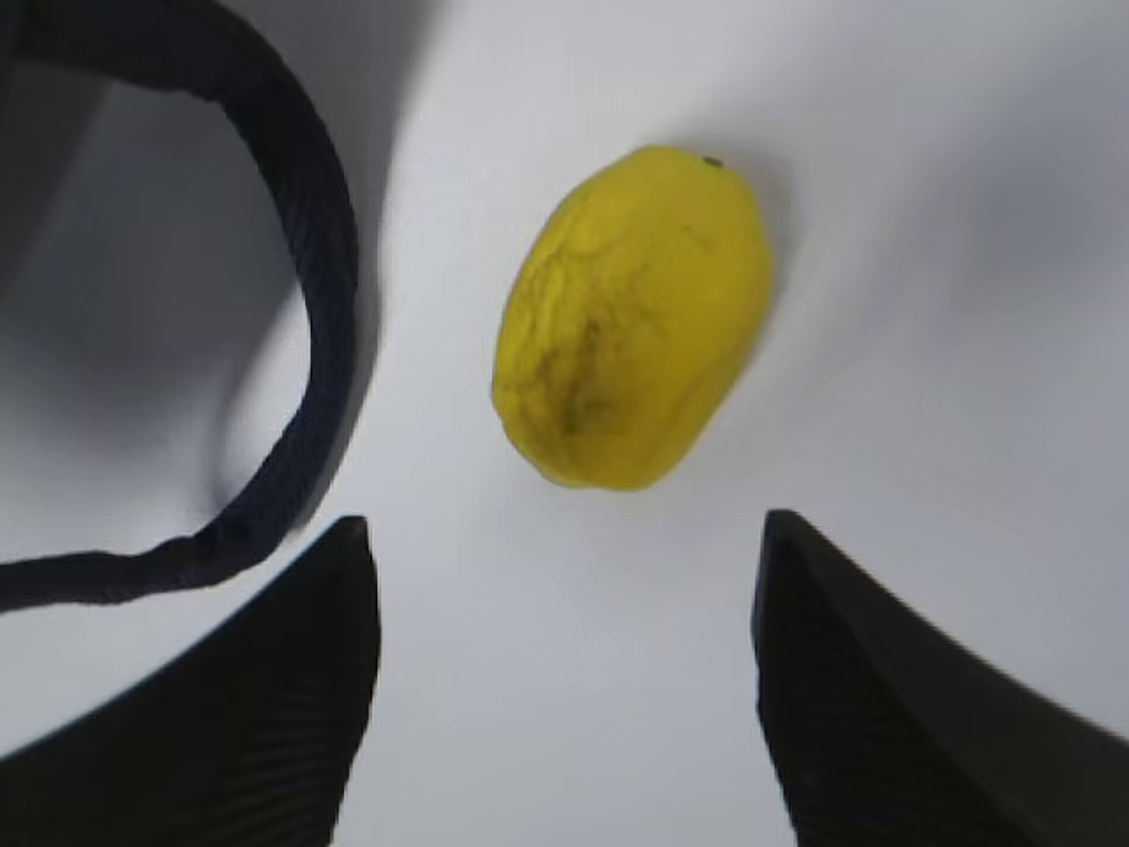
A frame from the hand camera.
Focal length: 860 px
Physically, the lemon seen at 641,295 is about 6.6 centimetres in length.
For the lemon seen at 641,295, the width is 4.5 centimetres.
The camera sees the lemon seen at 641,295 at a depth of 14.8 centimetres.
